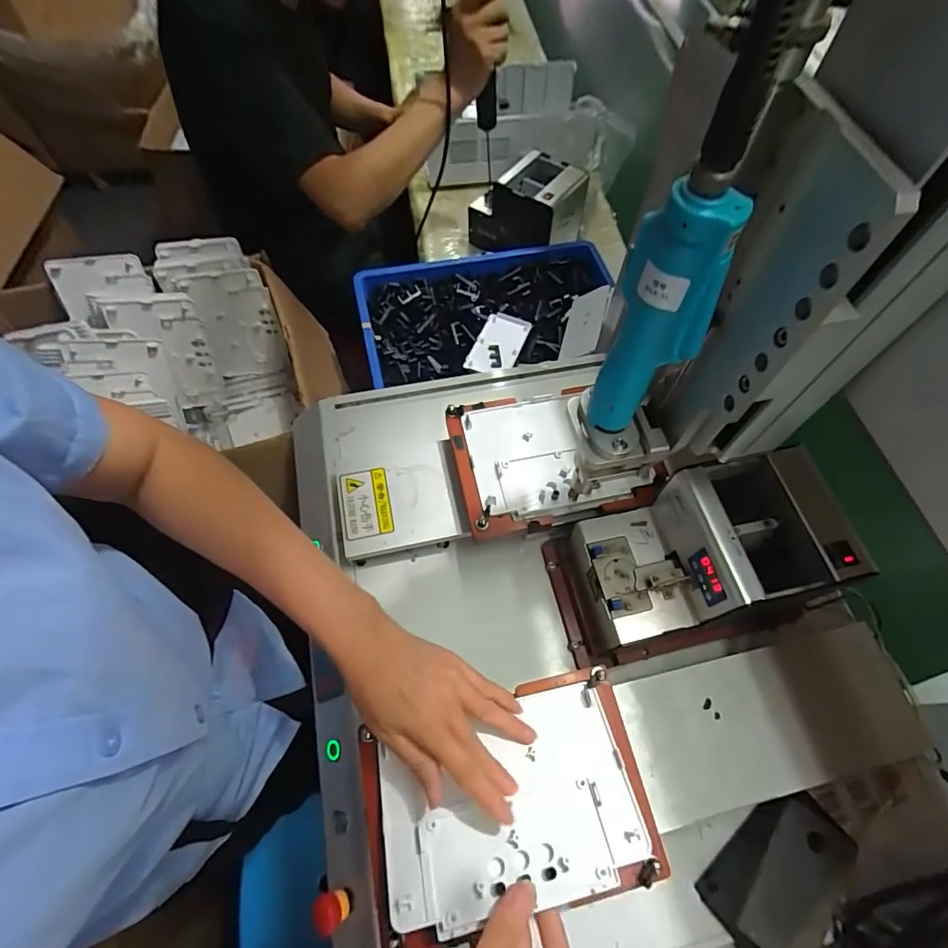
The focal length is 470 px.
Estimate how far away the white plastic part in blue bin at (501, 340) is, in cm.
79.5
